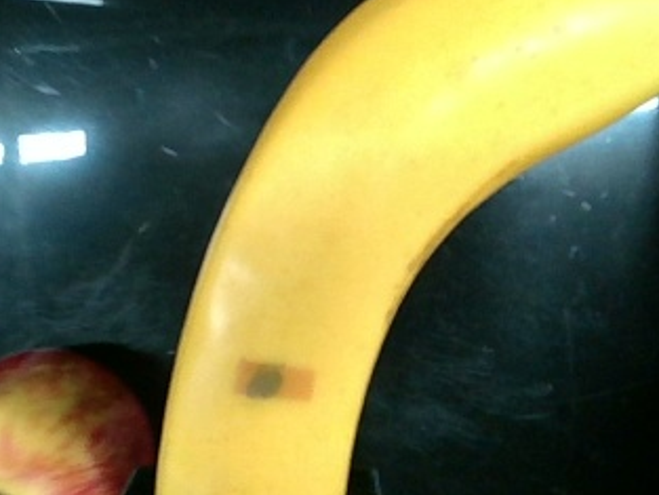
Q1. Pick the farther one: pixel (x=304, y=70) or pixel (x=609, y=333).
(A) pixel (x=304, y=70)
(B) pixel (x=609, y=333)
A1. (B)

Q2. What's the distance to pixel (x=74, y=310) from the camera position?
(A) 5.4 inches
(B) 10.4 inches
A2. (B)

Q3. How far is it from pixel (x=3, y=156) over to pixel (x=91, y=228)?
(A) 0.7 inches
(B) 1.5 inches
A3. (B)

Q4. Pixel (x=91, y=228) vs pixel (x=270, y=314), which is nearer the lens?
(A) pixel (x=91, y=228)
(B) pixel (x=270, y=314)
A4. (B)

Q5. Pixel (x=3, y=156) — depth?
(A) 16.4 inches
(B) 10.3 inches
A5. (B)

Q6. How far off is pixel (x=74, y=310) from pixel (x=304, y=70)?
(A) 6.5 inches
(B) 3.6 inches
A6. (A)

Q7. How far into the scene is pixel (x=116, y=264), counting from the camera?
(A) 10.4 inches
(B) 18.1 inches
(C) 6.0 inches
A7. (A)

